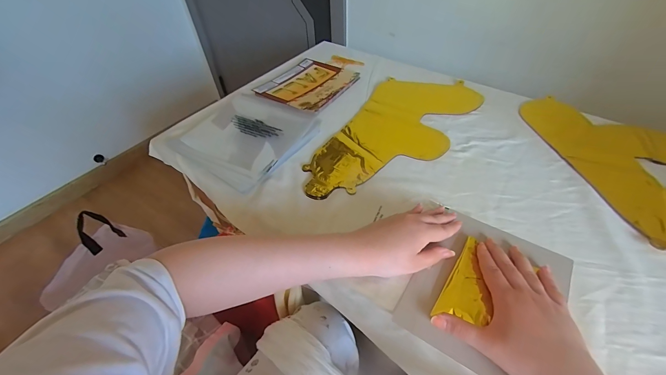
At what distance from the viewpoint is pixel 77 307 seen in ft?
0.836

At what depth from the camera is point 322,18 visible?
1071mm

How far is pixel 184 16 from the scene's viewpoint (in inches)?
64.47

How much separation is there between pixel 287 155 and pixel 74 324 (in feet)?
1.176

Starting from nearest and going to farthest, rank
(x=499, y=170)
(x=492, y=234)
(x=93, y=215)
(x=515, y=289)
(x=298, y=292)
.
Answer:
(x=515, y=289)
(x=492, y=234)
(x=499, y=170)
(x=298, y=292)
(x=93, y=215)

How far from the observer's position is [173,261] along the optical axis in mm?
319

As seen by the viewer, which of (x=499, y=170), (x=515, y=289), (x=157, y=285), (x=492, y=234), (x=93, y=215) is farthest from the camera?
(x=93, y=215)

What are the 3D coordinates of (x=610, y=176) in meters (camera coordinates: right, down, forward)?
(0.451, -0.018, 0.478)

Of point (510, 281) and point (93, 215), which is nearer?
point (510, 281)

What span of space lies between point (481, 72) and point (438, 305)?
0.926 metres

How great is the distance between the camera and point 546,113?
584mm

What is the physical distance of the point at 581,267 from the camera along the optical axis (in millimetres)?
372

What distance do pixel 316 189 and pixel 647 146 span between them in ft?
1.895

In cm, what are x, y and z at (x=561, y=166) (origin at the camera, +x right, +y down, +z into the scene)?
(37.6, -3.5, 48.5)

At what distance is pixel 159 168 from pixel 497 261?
175.5 cm

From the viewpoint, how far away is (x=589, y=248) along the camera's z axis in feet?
1.266

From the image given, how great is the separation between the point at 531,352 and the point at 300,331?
1.193 ft

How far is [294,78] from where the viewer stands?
718 millimetres

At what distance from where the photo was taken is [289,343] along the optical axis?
0.509 metres

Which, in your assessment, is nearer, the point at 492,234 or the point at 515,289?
the point at 515,289

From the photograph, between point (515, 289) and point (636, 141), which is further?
point (636, 141)

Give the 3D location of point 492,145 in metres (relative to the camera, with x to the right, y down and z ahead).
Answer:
(0.288, -0.075, 0.531)

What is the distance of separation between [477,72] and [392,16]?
0.345 m
